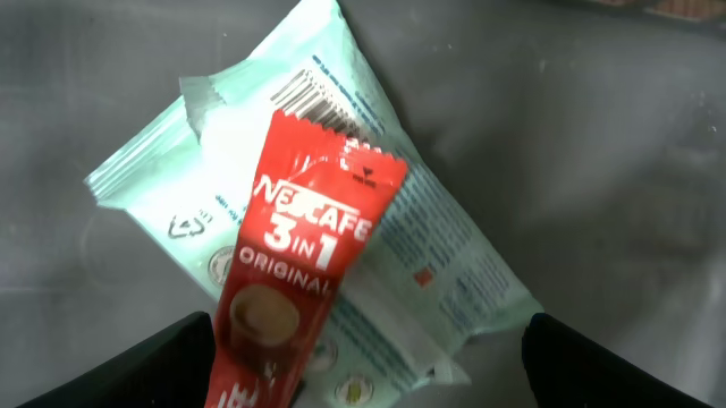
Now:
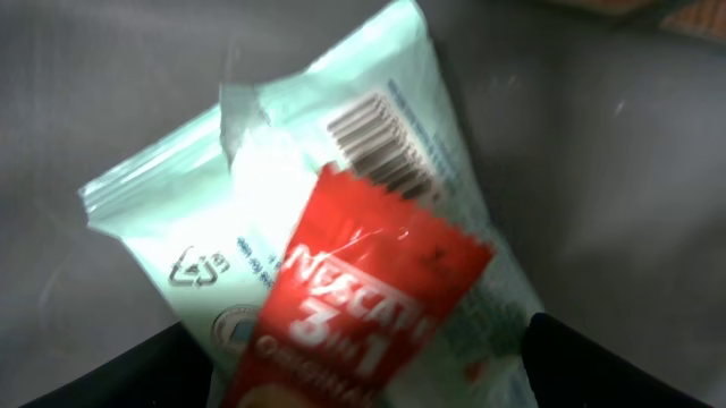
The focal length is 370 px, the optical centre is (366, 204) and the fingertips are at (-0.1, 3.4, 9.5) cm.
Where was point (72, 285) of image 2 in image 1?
[100, 238]
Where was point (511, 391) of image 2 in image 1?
[458, 291]
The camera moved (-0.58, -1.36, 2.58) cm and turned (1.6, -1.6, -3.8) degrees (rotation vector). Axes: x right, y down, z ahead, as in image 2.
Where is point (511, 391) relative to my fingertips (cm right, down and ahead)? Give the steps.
Match in image 1: (458, 291)
Lens distortion: small
Corrected for the turn = (458, 291) rotated by (-1.6, 1.6, 3.8) degrees = (463, 309)
Shift in y = 309 - 391 = -82 px
Pixels from centre = 309 - 204 = 105 px
Depth = (focal length * move down - pixels from centre * move ahead) / shift = (370 * (-1.36) - 105 * 2.58) / (-82) = (-503.2 - 270.9) / (-82) = -774.1 / (-82) = 9.4 cm
Right of the camera = (x - centre x) * depth / focal length = (511 - 366) * 9.4 / 370 = 3.7 cm
Down from the camera = (y - centre y) * depth / focal length = (391 - 204) * 9.4 / 370 = 4.8 cm
Offset = (right, down, depth) - fingertips = (3.7, 4.8, 9.4) - (-0.1, 3.4, 9.5) = (3.8, 1.4, -0.1) cm
Between the fingers? maybe
